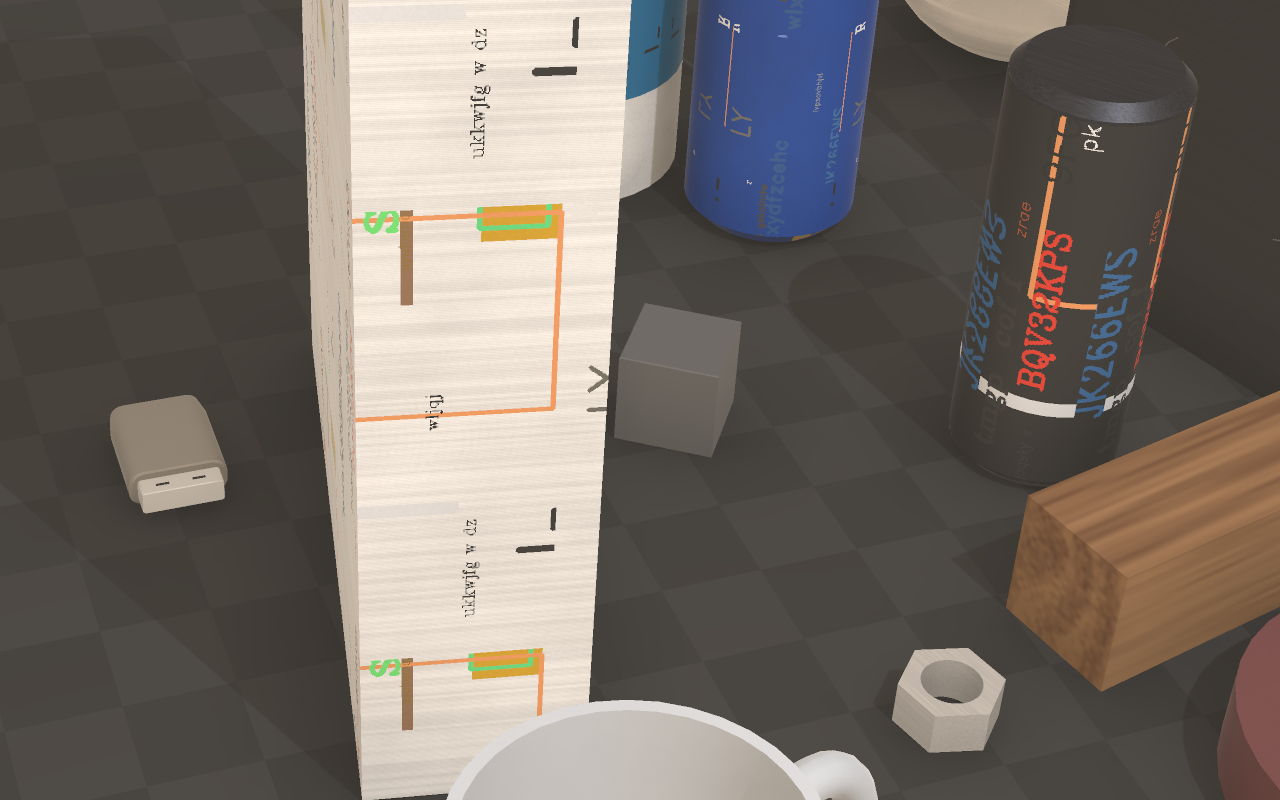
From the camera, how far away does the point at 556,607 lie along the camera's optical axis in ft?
1.915

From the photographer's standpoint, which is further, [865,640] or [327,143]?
[865,640]

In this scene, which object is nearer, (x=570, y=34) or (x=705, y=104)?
(x=570, y=34)

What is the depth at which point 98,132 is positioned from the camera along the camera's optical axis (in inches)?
34.16

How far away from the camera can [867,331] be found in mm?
794

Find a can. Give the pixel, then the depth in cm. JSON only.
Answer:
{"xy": [1069, 250], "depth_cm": 67.8}

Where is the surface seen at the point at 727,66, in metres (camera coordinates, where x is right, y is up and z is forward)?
(0.029, 0.110, 0.795)

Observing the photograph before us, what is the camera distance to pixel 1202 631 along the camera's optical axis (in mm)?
676

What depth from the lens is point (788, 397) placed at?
2.501ft

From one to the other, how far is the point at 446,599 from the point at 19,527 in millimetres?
175

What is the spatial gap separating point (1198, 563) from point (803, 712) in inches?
4.53

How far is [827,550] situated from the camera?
0.703 meters

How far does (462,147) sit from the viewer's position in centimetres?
50.1

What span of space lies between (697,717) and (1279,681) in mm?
210

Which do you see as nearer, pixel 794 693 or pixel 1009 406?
pixel 794 693

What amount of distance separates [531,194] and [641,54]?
319mm

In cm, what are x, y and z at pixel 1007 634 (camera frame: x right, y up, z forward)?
(10.4, -6.6, 67.8)

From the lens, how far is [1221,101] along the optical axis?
29.42 inches

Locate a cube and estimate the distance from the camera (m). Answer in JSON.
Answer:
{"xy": [677, 379], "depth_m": 0.721}
